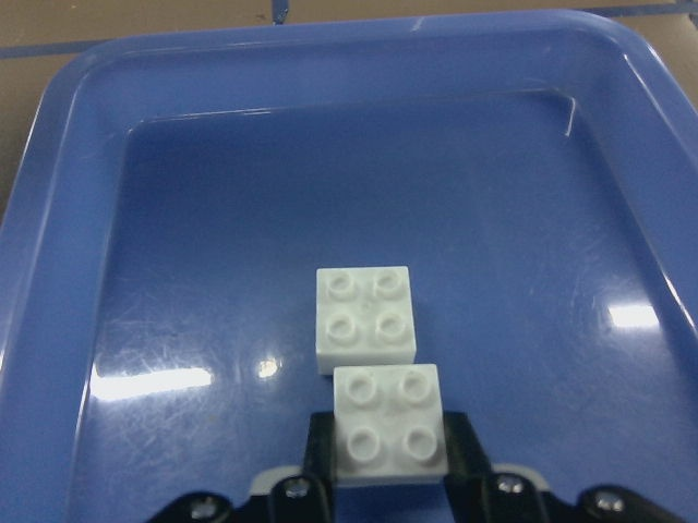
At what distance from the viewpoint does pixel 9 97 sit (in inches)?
9.97

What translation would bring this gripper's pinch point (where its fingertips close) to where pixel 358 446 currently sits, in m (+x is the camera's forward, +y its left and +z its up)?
(-0.018, 0.010, 0.006)

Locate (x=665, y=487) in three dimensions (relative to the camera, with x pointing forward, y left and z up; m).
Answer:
(0.157, -0.098, -0.070)

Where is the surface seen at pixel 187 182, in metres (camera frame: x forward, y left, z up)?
(0.222, 0.072, 0.035)

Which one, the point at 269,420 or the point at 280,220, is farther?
the point at 280,220

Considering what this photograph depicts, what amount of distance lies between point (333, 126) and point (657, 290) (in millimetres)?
154

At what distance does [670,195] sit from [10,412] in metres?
0.239

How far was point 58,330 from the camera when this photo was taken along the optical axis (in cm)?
17.2

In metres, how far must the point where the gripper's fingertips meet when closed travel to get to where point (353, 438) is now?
0.022

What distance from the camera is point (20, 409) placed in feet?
0.492

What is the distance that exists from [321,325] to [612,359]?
104 mm

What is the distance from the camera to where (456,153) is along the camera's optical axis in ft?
0.762

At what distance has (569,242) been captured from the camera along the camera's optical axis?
0.676 feet

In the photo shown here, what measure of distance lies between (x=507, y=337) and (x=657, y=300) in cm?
6.1

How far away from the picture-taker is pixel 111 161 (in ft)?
0.737

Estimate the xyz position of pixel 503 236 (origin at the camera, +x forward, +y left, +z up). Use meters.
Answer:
(0.207, -0.062, 0.010)

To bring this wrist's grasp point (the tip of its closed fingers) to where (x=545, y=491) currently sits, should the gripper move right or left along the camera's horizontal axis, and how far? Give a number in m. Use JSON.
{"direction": "right", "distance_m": 0.046}

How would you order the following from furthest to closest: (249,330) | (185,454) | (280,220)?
(280,220) → (249,330) → (185,454)

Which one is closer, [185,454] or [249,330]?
[185,454]

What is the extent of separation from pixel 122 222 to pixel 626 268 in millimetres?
204

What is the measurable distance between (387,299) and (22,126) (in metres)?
0.200

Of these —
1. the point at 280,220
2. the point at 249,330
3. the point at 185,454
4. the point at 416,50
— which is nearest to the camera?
the point at 185,454

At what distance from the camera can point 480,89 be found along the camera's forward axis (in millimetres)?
252

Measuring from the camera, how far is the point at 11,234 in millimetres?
172

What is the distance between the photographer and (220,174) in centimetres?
22.5

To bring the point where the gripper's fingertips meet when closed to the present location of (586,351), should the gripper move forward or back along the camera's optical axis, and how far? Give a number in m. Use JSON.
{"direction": "forward", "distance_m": 0.021}

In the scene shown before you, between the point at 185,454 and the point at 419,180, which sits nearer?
the point at 185,454
